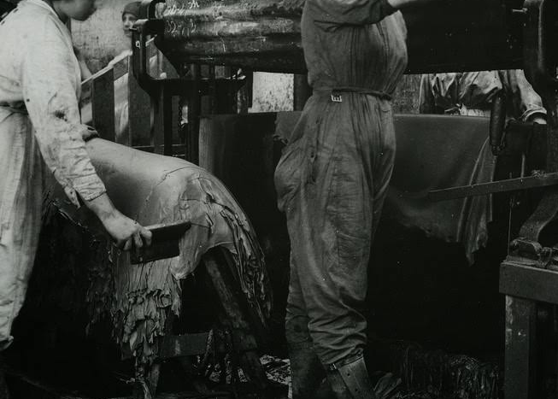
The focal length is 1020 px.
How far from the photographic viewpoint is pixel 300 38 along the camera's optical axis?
4629 millimetres

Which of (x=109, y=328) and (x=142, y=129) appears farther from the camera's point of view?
(x=142, y=129)

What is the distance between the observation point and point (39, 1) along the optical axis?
4223mm

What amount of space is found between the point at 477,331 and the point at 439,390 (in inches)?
16.8

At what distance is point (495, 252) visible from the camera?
4837 mm

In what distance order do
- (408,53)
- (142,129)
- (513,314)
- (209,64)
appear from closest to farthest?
1. (513,314)
2. (408,53)
3. (209,64)
4. (142,129)

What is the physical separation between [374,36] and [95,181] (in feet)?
4.09

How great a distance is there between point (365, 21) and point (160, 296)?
1.34 m

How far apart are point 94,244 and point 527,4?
6.76 feet

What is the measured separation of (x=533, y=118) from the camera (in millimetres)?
5490

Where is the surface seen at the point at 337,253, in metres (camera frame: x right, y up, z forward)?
(0.23, -0.22, 4.09)

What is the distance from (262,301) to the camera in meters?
4.35

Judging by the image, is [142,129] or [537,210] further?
[142,129]

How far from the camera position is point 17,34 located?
13.5 ft

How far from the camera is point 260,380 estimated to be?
430 centimetres

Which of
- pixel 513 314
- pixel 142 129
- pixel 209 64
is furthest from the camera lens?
pixel 142 129

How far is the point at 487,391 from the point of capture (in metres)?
4.58

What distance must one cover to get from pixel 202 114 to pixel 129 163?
4.08 feet

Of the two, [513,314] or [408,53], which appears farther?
[408,53]

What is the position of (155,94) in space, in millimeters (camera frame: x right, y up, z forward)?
(-710, 606, 5834)

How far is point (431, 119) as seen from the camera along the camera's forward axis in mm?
5100

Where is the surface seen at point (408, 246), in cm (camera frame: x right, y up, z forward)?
(66, -24, 519)

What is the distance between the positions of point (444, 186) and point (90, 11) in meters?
1.88
